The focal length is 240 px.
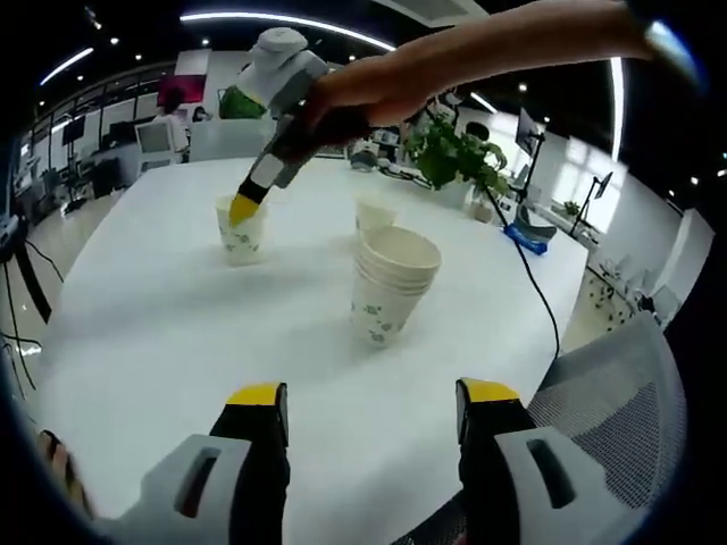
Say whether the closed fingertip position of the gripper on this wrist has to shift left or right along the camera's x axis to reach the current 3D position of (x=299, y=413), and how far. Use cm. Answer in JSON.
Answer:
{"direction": "left", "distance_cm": 5.4}

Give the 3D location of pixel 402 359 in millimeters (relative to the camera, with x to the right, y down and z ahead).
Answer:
(35, 90, 237)

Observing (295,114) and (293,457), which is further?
(295,114)

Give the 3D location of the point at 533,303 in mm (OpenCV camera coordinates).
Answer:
(326, 62, 394)

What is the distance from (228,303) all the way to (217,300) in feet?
0.054

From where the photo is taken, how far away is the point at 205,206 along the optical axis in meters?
0.427

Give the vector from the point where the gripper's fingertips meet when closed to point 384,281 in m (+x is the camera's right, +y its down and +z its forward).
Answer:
(0.015, -0.044, 0.067)

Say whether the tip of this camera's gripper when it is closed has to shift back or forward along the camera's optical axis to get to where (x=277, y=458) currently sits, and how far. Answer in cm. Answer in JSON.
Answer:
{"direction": "back", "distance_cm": 6.3}

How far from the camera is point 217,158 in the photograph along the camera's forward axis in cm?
82.2

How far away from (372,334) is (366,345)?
20 millimetres

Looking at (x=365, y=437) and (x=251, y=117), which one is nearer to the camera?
(x=365, y=437)

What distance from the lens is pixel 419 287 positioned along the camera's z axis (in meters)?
0.197

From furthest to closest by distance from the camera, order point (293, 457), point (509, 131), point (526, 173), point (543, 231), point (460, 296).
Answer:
point (509, 131) > point (526, 173) > point (543, 231) > point (460, 296) > point (293, 457)

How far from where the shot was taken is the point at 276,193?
55.4cm

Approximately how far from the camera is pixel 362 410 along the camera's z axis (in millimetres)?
181

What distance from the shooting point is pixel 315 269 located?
33.1 centimetres

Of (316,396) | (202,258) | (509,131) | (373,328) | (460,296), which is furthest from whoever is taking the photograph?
(509,131)

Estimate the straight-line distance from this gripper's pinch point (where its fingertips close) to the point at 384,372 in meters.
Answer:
0.107

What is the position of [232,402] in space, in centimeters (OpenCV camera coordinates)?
(-5.8, 5.5, 7.8)

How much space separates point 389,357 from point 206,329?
19.4cm

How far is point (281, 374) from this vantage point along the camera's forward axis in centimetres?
19.1

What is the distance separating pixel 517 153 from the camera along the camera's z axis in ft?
14.427

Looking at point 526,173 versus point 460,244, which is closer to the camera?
point 460,244

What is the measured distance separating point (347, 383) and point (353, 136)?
0.762ft

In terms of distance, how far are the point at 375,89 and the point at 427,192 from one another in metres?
0.849

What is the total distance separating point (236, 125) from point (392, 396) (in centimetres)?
118.9

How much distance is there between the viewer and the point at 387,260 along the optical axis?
181 millimetres
